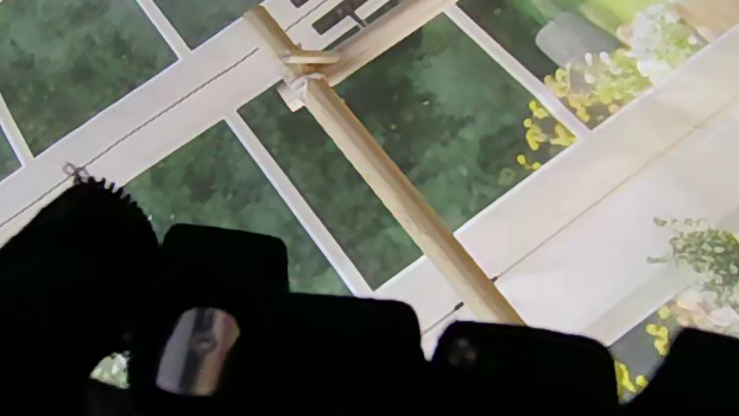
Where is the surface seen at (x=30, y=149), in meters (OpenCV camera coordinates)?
(-0.327, -0.058, 0.592)

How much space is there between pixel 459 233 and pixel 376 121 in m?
0.119

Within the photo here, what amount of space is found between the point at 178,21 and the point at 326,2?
0.471ft

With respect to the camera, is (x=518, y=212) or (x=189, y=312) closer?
(x=189, y=312)

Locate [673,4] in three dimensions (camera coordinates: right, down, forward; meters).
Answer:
(0.250, -0.170, 0.586)

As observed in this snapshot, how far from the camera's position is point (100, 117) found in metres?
0.594

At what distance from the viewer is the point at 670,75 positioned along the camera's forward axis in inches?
22.22

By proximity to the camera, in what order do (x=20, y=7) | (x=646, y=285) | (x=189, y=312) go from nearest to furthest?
1. (x=189, y=312)
2. (x=646, y=285)
3. (x=20, y=7)

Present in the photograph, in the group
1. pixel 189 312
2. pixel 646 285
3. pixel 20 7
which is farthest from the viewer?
pixel 20 7

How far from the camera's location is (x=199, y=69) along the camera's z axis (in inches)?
23.43

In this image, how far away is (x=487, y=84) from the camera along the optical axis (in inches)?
22.40

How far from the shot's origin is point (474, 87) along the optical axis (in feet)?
1.866

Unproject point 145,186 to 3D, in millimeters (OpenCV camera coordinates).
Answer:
(-202, -20, 567)

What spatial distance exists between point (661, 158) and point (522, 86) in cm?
12.1

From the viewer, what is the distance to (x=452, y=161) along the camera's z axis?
1.800 feet

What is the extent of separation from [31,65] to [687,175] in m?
0.601

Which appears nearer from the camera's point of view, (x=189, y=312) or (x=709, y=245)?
(x=189, y=312)

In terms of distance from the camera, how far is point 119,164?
577mm

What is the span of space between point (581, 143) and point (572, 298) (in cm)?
12.7

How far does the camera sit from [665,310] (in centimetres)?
50.6

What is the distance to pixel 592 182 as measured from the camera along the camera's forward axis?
0.539 m

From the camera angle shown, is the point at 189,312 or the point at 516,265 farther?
the point at 516,265

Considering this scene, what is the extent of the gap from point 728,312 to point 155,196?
46.1 cm
